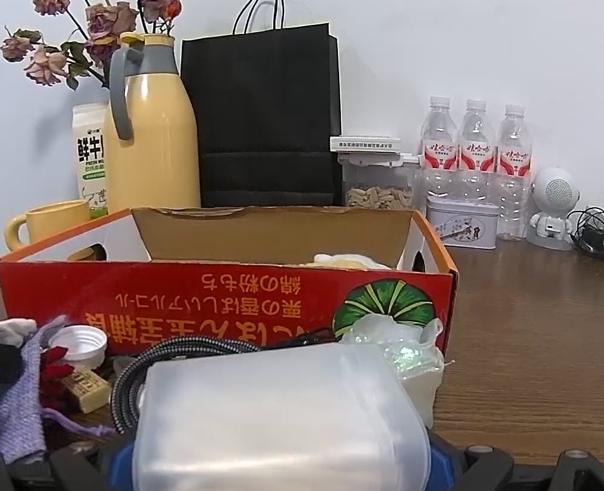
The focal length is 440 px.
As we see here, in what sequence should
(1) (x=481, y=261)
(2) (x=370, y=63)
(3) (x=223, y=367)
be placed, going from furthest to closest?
(2) (x=370, y=63) → (1) (x=481, y=261) → (3) (x=223, y=367)

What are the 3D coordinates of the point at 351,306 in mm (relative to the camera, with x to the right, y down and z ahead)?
(28, 34, 245)

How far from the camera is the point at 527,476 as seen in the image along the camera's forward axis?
3.08 inches

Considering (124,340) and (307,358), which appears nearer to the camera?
(307,358)

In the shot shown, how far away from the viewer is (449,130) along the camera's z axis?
684 millimetres

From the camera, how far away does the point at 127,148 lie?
0.55 m

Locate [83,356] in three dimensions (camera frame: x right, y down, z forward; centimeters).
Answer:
(-13.5, 6.5, 24.2)

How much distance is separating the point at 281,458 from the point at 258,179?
60.8 cm

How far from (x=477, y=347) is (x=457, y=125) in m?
0.50

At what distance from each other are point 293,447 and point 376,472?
0.02 metres

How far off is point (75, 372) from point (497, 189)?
2.123 ft

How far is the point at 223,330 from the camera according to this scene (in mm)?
262

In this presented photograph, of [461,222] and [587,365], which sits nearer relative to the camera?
[587,365]

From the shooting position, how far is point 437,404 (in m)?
0.23

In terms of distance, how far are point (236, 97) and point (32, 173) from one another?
22.88 inches

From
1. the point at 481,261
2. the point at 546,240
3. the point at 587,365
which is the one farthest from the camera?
the point at 546,240

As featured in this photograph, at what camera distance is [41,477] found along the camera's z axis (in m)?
0.07

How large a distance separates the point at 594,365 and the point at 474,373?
107 millimetres

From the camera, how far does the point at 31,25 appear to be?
2.677ft

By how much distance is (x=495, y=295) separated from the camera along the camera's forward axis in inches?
16.42

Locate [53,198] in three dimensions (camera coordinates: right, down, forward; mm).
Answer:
(-568, -130, 904)

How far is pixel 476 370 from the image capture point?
270mm

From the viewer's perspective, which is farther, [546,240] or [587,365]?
[546,240]
